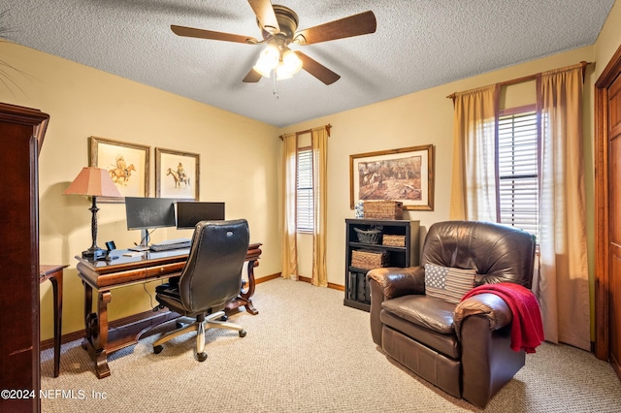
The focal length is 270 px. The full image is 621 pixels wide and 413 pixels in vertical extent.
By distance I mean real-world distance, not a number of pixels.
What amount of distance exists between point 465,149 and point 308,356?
102 inches

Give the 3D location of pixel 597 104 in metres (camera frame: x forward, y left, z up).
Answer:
(2.20, -2.38, 0.85)

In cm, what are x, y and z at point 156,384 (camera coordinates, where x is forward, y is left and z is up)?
(188, 109, -126)

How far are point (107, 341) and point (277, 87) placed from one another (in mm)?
2989

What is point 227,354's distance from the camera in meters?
2.25

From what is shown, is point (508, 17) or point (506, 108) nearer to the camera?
point (508, 17)

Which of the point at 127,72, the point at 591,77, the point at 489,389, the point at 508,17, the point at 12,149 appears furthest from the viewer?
the point at 127,72

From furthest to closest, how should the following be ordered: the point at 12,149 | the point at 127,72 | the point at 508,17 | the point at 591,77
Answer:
the point at 127,72, the point at 591,77, the point at 508,17, the point at 12,149

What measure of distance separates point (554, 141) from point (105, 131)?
4324mm

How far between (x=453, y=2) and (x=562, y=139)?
1.60 meters

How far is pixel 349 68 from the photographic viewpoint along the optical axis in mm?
2688

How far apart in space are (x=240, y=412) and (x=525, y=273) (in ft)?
7.36

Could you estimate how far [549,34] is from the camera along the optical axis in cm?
215

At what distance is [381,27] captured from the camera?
6.75ft

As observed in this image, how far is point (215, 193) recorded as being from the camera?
375 centimetres

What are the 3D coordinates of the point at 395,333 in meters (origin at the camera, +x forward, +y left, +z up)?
(2.08, -0.67, -1.00)

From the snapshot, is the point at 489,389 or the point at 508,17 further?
the point at 508,17

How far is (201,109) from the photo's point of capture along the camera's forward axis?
3551mm

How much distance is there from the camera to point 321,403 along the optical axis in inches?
66.7

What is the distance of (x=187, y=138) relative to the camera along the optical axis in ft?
11.2

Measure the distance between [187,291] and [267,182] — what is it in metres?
2.67

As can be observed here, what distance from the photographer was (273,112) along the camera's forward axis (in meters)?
3.94

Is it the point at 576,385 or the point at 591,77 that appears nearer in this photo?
the point at 576,385
